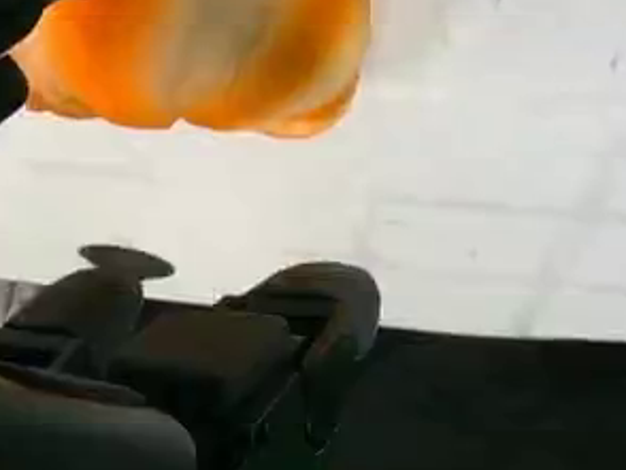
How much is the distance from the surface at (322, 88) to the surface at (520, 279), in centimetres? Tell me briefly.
The surface at (520, 279) lies at a distance from the surface at (322, 88) of about 23.6 cm.
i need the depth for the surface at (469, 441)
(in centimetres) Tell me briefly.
The distance from the camera to the surface at (469, 441) is 77.8 cm.
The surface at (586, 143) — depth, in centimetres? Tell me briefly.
The distance between the lens and the surface at (586, 143) is 27.9 cm.
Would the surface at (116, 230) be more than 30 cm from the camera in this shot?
yes
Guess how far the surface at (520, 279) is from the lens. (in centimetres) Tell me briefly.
Seen from the camera, the surface at (520, 279) lies at a depth of 41.2 cm.
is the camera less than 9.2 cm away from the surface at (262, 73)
no
